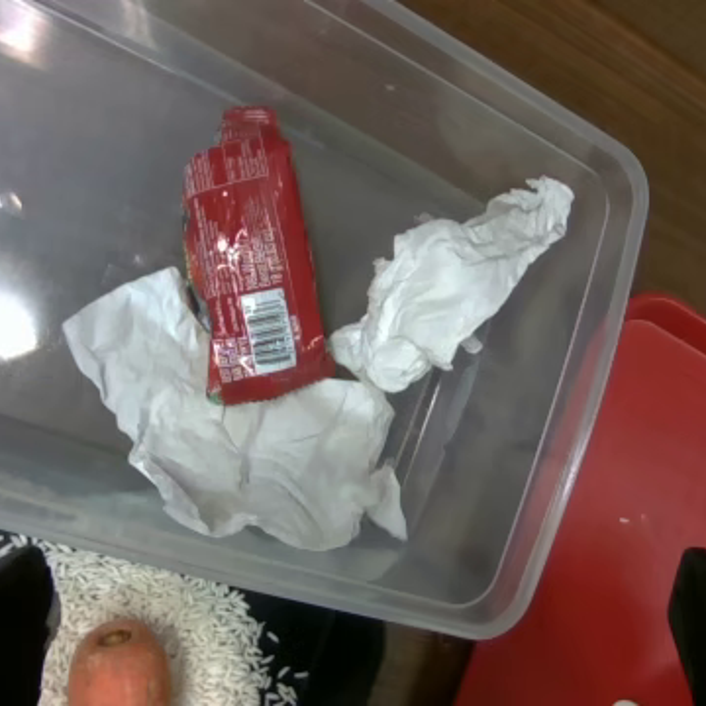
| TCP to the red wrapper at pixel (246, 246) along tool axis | 7 inches. |
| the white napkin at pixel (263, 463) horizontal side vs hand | Left. |
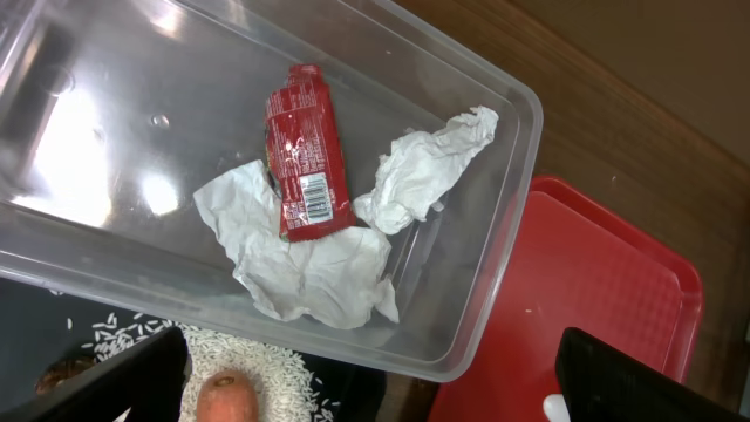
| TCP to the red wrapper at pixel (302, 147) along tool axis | 7 inches. |
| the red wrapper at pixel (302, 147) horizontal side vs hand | Left. |
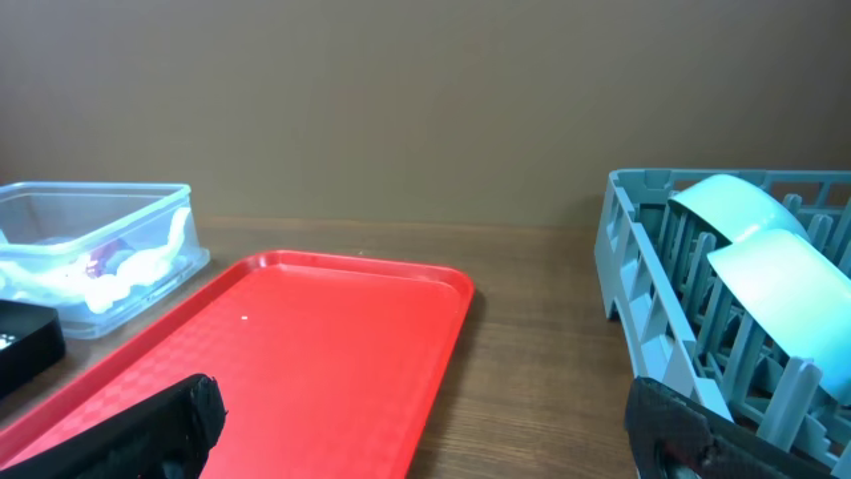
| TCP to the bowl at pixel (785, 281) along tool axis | 6 inches. |
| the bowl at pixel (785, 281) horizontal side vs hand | Right. |
